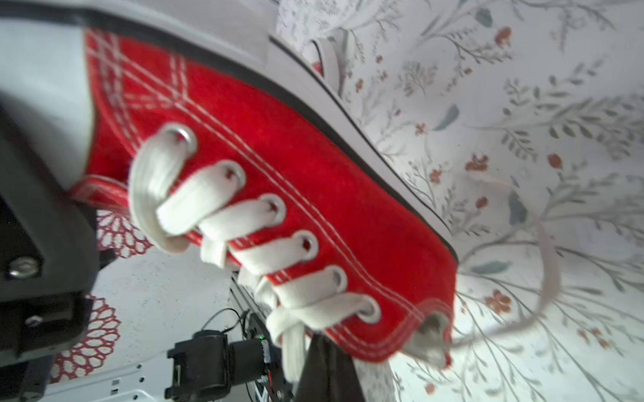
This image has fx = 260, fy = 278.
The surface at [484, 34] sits 20.7 centimeters from the camera.
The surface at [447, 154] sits 22.1 centimeters from the camera.
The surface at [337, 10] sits 41.7 centimeters from the camera.
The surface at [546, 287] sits 15.4 centimeters from the camera.
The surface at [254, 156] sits 7.8 centimeters from the camera.
